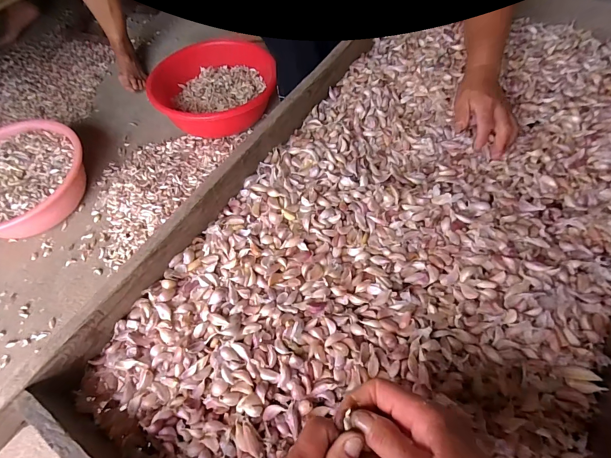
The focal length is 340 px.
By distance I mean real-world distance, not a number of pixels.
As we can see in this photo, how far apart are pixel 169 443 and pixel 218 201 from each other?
0.29m

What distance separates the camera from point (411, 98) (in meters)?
0.62

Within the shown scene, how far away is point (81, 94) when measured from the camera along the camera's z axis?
117.5 cm

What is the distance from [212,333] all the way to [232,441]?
0.367 ft

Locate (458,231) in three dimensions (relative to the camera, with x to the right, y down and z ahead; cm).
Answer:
(20.1, 0.4, 47.1)

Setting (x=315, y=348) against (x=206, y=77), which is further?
(x=206, y=77)

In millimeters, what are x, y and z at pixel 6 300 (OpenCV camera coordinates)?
(-716, 171, 780)

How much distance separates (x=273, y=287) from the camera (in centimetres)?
43.5

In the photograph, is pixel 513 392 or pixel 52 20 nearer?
pixel 513 392

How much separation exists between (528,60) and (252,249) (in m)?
0.59

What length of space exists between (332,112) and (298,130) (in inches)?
2.93

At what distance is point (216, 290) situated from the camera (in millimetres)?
422

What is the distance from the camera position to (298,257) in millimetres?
456

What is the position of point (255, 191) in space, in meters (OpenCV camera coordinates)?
(-0.075, -0.056, 0.507)

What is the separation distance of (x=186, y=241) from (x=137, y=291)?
8.9cm

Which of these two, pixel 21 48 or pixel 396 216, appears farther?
pixel 21 48

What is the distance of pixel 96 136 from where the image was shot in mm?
1115

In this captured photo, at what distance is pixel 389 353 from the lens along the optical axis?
0.37 meters

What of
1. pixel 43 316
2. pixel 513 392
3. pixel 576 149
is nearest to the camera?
pixel 513 392

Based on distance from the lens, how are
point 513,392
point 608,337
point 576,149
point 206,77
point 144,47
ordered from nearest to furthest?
point 513,392
point 608,337
point 576,149
point 206,77
point 144,47

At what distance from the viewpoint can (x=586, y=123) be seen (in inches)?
21.90

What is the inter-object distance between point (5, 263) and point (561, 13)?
137.0 cm

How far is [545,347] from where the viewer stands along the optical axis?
37.3 cm
